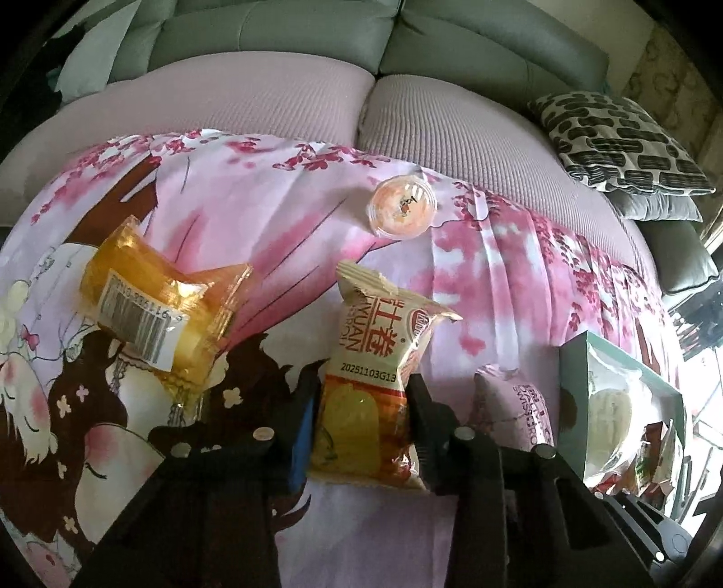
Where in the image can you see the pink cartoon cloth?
(271, 217)

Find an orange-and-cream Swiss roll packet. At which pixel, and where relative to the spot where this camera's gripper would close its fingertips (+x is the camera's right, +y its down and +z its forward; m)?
[375,376], offset (0.006, -0.011, -0.030)

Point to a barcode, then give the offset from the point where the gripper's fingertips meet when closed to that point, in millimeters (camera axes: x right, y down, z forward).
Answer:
[158, 308], offset (-76, -36, -45)

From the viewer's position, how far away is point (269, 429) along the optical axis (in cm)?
7.9

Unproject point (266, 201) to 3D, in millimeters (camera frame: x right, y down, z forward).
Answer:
(-65, -77, 175)

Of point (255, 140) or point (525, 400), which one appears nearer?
point (525, 400)

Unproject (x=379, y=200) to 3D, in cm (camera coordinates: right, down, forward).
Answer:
(1.3, -7.2, 16.9)

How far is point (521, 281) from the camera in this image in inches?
7.59

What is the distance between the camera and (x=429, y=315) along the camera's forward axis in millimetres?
114

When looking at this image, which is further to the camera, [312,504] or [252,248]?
[252,248]

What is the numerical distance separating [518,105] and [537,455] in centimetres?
88.7

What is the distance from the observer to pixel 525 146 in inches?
13.91

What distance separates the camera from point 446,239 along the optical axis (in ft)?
0.64

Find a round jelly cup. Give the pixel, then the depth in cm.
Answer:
[402, 206], 17.4 cm

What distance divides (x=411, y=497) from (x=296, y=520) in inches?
2.20

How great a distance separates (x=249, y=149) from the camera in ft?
0.66

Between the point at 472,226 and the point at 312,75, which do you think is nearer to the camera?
the point at 472,226

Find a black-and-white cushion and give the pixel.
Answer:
(619, 140)

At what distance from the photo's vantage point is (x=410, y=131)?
0.30m

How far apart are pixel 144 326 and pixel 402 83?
0.67 metres

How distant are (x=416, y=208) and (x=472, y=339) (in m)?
0.09

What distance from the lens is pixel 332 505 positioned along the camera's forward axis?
10.5 cm

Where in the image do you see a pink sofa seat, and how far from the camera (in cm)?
[452, 122], 33.8 cm
